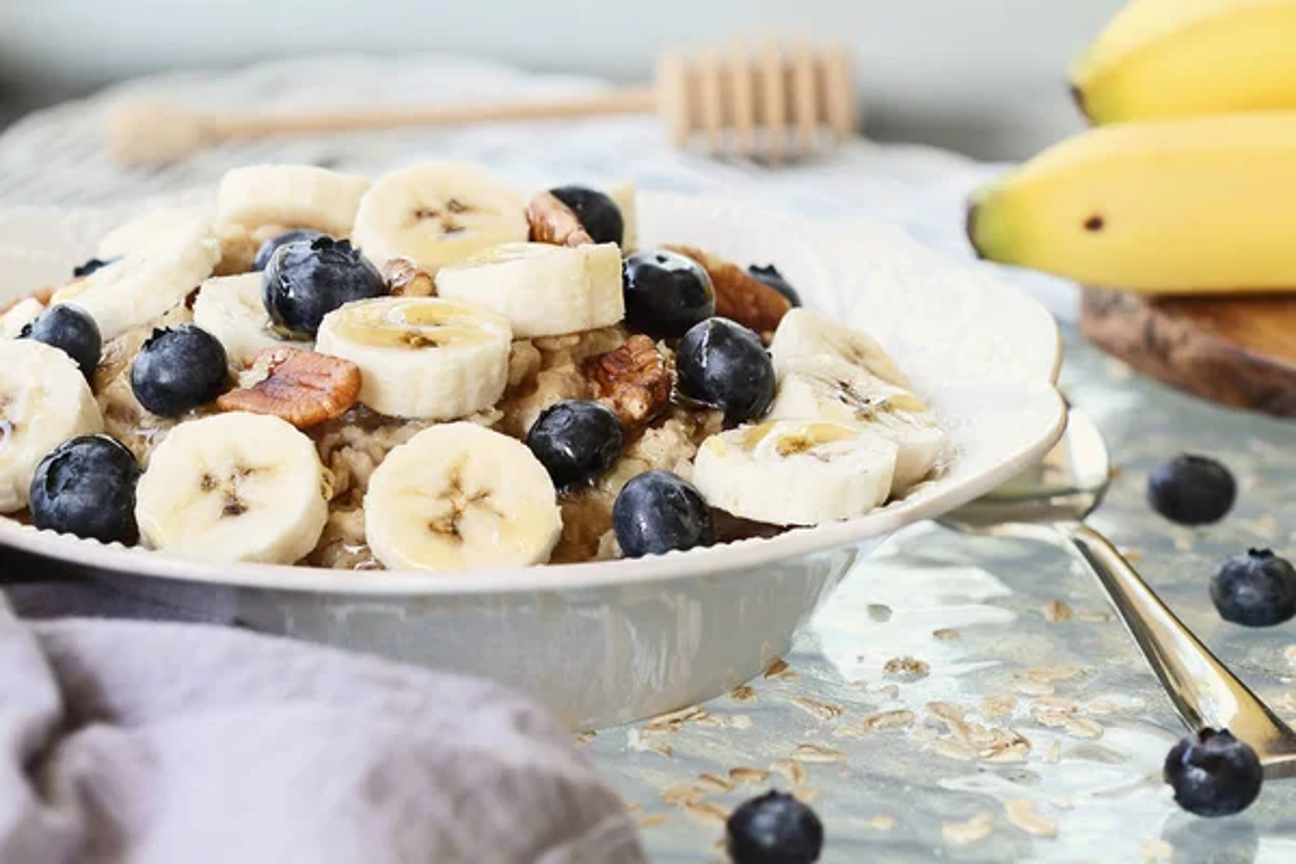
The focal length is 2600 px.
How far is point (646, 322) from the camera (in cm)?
39.0
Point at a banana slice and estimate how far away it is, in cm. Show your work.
Location: (461, 502)
Edges: (366, 504), (556, 502)
Size in the image = √((556 − 366)² + (504 − 502)²) = 190 px
Real size ≈ 2.5 cm
Distance from the camera = focal length × real size ÷ size in the image = 2600 × 2.5 ÷ 190 = 34.2 cm
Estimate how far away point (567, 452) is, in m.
0.356
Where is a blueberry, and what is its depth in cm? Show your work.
Location: (316, 284)
Edges: (262, 299), (372, 264)
Size in the image = √((372 − 262)² + (299 − 264)²) = 115 px
Real size ≈ 1.7 cm
Distance from the camera = focal length × real size ÷ size in the image = 2600 × 1.7 ÷ 115 = 38.4 cm
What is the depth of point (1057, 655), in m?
0.384
